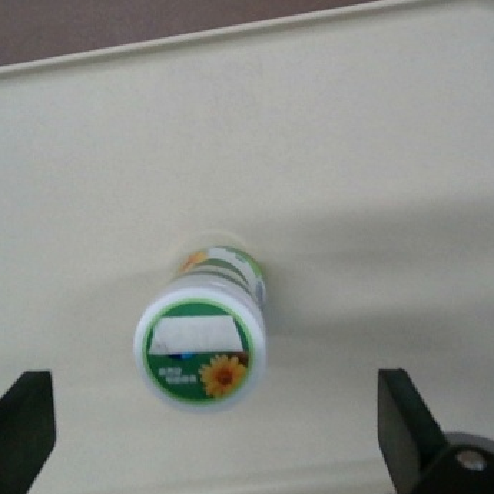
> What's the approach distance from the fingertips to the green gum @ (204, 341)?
Around 7 cm.
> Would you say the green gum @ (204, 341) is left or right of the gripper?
Left.
